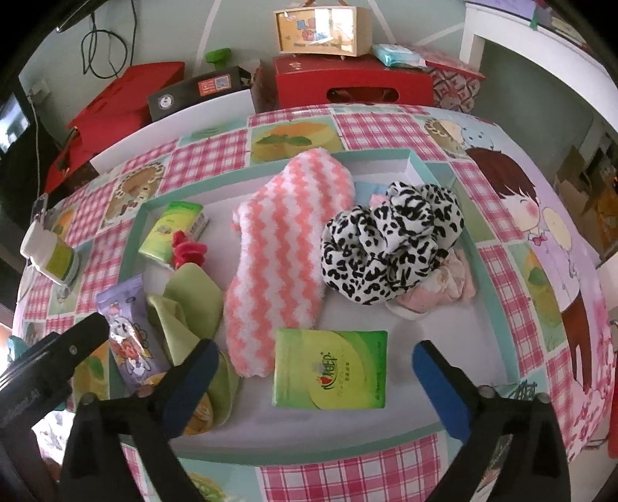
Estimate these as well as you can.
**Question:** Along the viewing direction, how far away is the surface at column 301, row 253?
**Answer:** 15.8 centimeters

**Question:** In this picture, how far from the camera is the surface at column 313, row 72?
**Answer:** 32.6 centimeters

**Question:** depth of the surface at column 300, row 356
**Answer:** 12.4 centimeters

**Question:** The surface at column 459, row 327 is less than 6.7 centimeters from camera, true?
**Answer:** No

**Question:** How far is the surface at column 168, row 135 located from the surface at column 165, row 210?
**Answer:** 27.2 centimeters

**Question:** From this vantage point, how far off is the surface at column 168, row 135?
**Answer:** 33.5 centimeters

